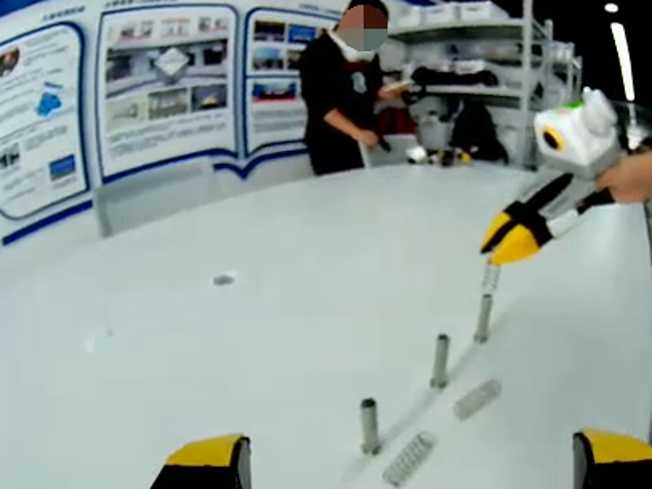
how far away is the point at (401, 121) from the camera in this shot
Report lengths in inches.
The camera is 110.6 in from the point at (401, 121).
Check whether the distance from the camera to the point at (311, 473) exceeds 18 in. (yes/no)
No
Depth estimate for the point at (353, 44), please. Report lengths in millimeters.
Maybe 1506 mm.
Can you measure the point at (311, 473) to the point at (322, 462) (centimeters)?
My estimate is 1.4 cm.
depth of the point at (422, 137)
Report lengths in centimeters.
I'd estimate 264.9 cm.
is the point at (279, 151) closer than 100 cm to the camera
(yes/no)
No
